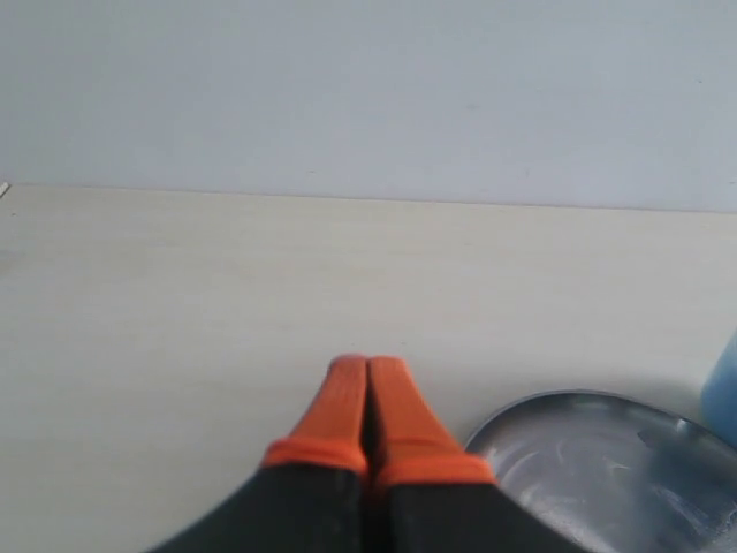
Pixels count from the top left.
Q: What is the true 3D distance from point (66, 151) to point (495, 153)? A rough figure will do. Say it as you would aloud.
A: forty-seven centimetres
Q: Depth estimate for point (66, 151), please. A rough figure will do. Say it as you would aloud.
A: sixty-two centimetres
Q: How far does point (114, 466) lie from the point of view of this shot? A rough figure will do. Say it as you would aloud.
A: forty centimetres
Q: What is the distance between the camera and point (690, 209)? A rough figure will do. Say it as you would aloud.
A: sixty-nine centimetres
Q: Distance between point (253, 437) and point (48, 452) please
A rough figure will do. Say it as you would aloud.
A: fourteen centimetres
Q: Along the viewing direction, how far away is point (283, 467)? A rough figure will do. Say it as you would aloud.
A: eight centimetres
